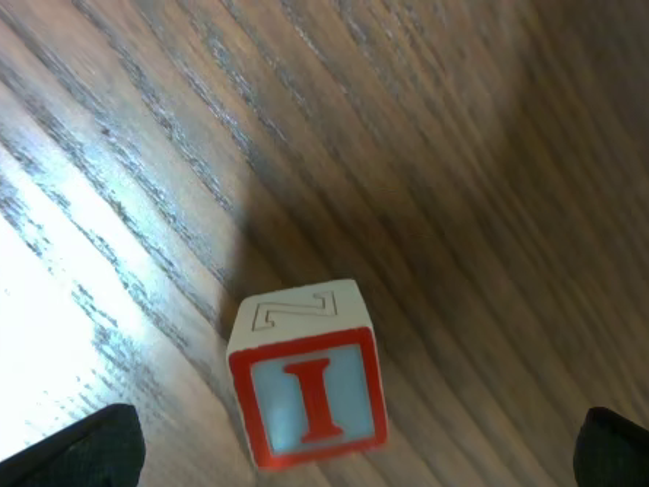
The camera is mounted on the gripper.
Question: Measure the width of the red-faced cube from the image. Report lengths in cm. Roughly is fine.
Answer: Approximately 3 cm.

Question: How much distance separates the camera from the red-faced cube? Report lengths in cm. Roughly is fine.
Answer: Approximately 10 cm.

